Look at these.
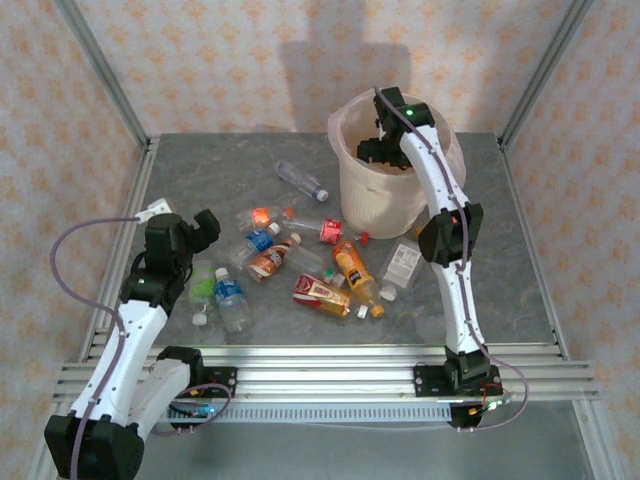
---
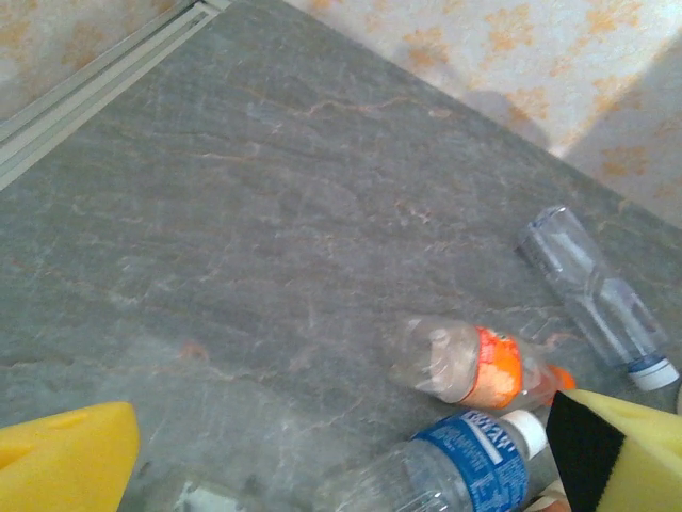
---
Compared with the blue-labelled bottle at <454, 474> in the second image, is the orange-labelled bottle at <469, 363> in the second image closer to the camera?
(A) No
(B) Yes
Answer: A
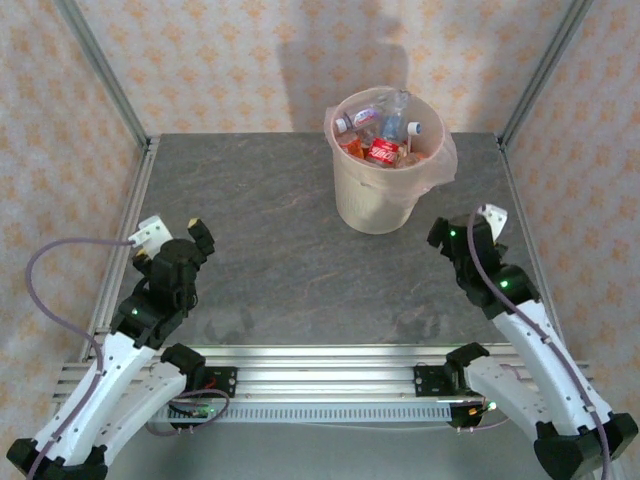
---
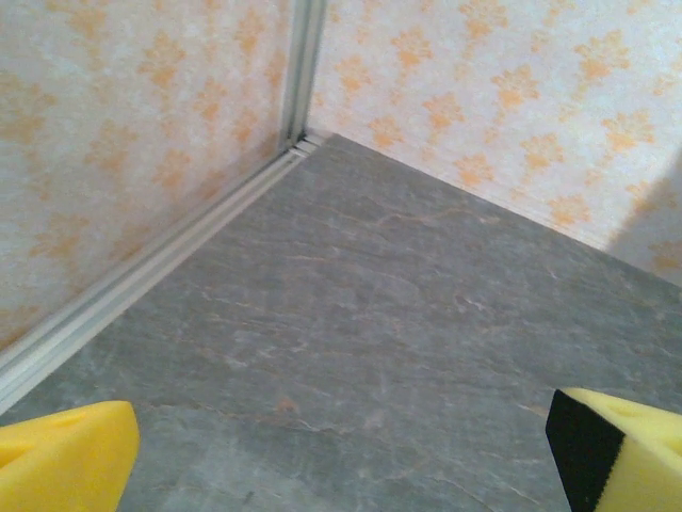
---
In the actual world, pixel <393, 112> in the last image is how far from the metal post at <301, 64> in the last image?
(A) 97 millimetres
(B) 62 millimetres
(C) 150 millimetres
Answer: C
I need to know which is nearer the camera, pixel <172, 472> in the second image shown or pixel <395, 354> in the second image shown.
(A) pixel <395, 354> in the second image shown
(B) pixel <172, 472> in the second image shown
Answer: B
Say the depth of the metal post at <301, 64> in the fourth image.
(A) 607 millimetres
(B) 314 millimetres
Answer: A
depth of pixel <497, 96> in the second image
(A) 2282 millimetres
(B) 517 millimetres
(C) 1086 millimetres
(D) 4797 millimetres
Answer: B
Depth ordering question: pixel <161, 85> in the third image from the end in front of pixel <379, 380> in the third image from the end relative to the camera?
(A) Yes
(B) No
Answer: B
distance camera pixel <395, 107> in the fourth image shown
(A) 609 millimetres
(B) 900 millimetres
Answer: A
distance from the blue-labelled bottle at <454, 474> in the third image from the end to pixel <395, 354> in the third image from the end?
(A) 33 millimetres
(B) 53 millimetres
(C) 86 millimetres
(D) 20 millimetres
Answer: C
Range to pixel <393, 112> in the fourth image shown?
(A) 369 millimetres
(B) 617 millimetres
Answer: B
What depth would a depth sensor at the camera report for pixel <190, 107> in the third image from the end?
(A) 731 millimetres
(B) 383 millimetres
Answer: B
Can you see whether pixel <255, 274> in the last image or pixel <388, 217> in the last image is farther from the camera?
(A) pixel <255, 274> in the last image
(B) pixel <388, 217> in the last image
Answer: B
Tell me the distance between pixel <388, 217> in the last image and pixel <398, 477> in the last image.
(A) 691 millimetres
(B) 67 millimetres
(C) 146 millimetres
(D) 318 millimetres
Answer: D
